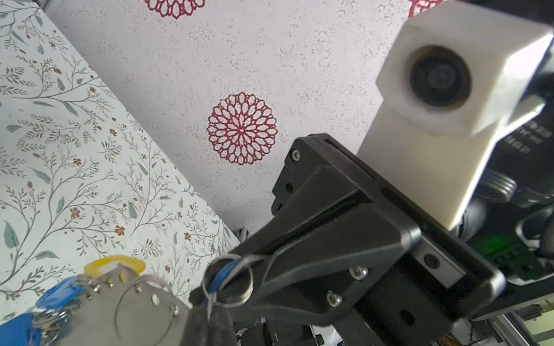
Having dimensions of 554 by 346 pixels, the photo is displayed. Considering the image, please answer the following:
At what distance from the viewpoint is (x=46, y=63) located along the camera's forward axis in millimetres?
442

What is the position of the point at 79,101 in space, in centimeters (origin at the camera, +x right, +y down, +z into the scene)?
(-37.6, -12.8, 46.9)

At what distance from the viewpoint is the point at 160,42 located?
1.982ft

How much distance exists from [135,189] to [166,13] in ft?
1.237

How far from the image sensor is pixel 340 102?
677 millimetres

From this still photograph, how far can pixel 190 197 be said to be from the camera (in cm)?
63.6

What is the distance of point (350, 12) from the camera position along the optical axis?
605 millimetres

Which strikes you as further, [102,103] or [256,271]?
[102,103]

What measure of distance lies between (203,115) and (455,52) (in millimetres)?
631

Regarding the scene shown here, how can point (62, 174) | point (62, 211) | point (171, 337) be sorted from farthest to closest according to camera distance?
point (62, 174) → point (62, 211) → point (171, 337)

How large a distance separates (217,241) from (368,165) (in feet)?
1.731

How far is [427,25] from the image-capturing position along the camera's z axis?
0.101m

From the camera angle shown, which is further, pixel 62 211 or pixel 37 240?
pixel 62 211

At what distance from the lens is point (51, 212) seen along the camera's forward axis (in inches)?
12.74

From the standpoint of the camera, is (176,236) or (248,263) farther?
(176,236)

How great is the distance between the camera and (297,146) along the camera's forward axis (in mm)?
170

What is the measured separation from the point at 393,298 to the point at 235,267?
0.269ft

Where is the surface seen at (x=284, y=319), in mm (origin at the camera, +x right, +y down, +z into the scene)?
(2, 65, 143)

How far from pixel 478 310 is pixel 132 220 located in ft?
1.460

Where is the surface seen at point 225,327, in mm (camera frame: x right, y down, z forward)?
(-15, 42, 82)

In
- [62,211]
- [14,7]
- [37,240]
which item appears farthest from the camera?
[14,7]

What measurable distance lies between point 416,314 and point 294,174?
8.1cm

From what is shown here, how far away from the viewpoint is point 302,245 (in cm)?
12.3
